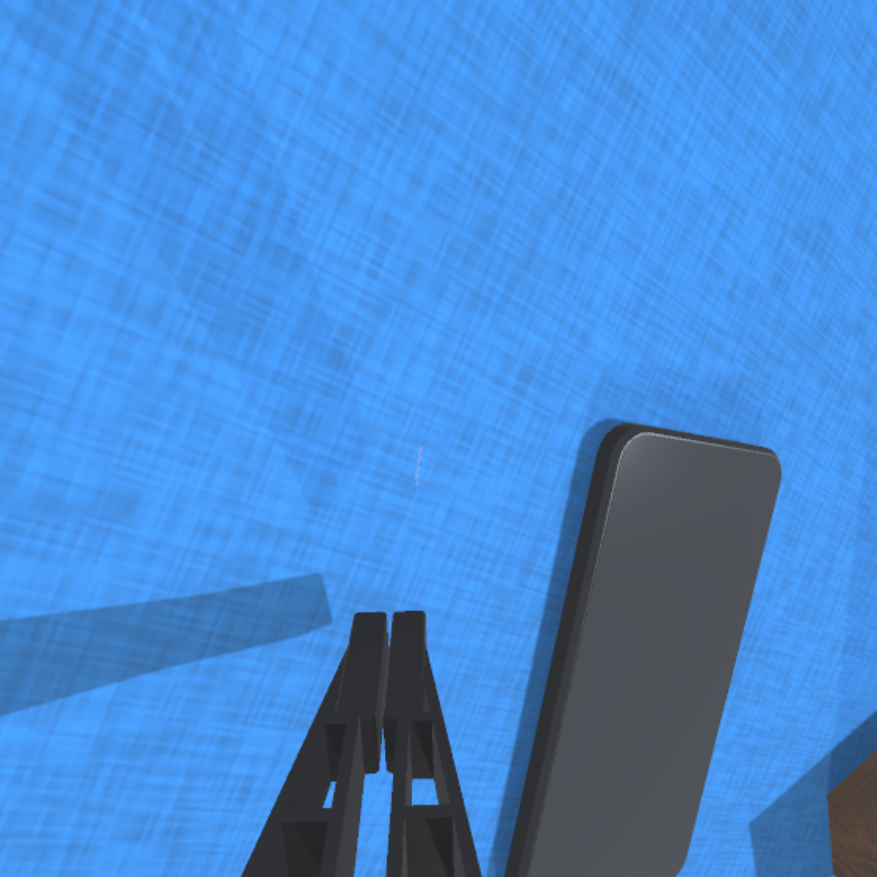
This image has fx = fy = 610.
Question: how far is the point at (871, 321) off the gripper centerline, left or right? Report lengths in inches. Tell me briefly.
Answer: 6 inches to the right.

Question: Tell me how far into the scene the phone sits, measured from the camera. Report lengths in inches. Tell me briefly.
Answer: The camera is 7 inches from the phone.

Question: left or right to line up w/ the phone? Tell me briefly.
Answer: I'd say right.

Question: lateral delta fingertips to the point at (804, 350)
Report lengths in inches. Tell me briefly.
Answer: I'd say 5 inches to the right.

